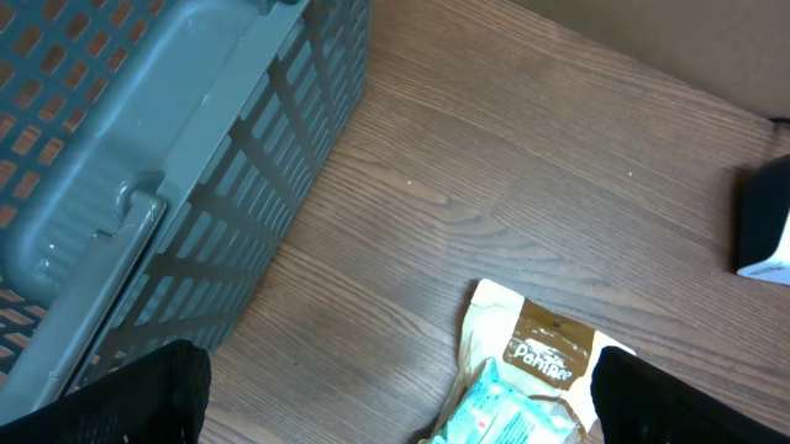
To touch the snack bag at 520,401, the robot must shift its gripper 101 mm to the right, 201 mm down and 157 mm forward.
To touch the grey slatted basket at 179,100, the robot must shift its gripper 229 mm to the left, 3 mm up and 362 mm forward.
